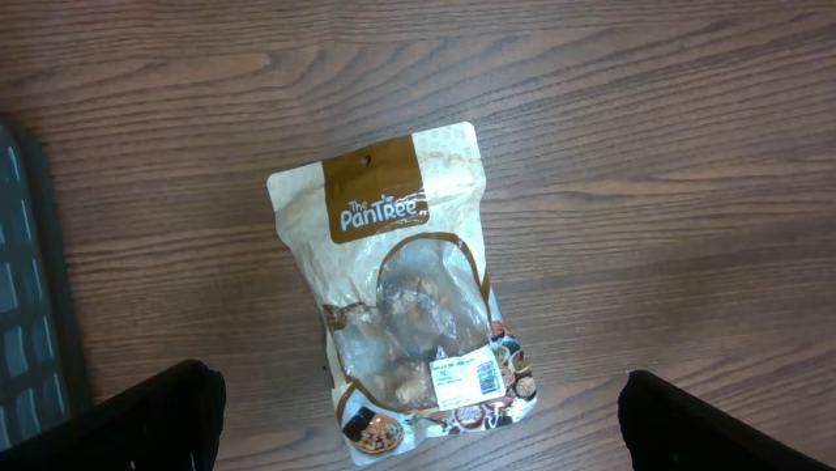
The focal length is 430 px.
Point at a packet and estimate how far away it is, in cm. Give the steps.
Pixel: (379, 224)
Edges: (366, 147), (447, 434)
Apparent span = √((447 − 366)² + (434 − 147)²) = 298 px
Physical span ≈ 21.7 cm
Depth = focal length × physical span ÷ apparent span = 430 × 21.7 ÷ 298 = 31.3 cm
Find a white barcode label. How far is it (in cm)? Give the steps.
Pixel: (465, 374)
Edges: (434, 387), (497, 369)
Apparent span = √((497 − 434)² + (387 − 369)²) = 66 px
Physical span ≈ 4.7 cm
Depth = focal length × physical span ÷ apparent span = 430 × 4.7 ÷ 66 = 30.6 cm
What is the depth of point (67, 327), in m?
0.289
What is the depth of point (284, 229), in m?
0.316
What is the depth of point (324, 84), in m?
0.314
